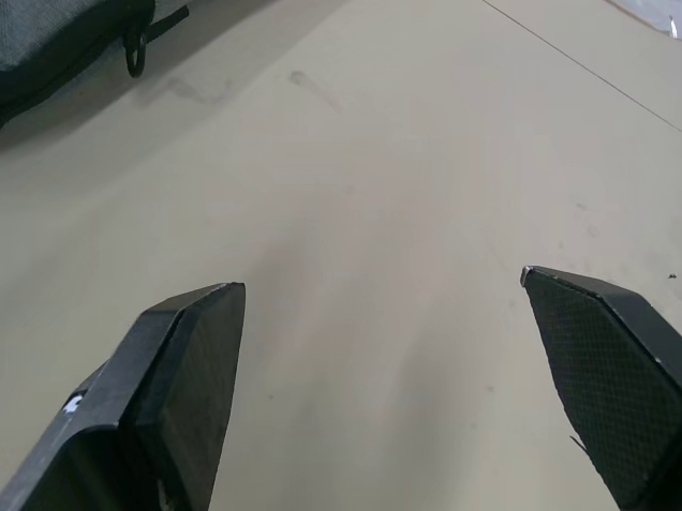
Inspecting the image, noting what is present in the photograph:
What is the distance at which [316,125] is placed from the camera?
189mm

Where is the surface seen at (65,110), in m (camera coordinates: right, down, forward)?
(-0.107, -0.056, 0.160)

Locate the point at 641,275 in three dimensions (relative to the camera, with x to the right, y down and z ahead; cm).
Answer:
(14.7, 1.0, 20.1)

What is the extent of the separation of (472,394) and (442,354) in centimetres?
1.7

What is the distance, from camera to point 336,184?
176 mm

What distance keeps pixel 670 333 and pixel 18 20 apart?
186 mm

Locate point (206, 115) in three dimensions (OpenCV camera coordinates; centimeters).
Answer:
(-5.7, -5.9, 17.6)

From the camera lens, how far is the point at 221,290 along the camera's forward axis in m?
0.09

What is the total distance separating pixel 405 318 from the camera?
0.506ft

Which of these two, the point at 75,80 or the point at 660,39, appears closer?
the point at 75,80

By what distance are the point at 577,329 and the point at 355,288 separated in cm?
8.7

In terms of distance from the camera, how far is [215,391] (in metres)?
0.08

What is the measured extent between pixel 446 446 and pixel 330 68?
178 mm

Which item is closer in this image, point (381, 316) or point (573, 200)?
point (381, 316)

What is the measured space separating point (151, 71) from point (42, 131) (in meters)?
0.05

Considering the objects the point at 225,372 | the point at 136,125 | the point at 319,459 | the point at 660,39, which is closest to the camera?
the point at 225,372

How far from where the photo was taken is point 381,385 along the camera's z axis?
0.14m

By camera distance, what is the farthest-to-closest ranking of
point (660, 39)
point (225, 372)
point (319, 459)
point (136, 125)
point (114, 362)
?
point (660, 39) → point (136, 125) → point (319, 459) → point (225, 372) → point (114, 362)

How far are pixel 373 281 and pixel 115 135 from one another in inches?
4.54

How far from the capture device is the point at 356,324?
0.15 m

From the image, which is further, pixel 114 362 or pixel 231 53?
pixel 231 53

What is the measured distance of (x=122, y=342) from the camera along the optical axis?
0.06 meters

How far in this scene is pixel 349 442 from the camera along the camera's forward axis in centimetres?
12.6
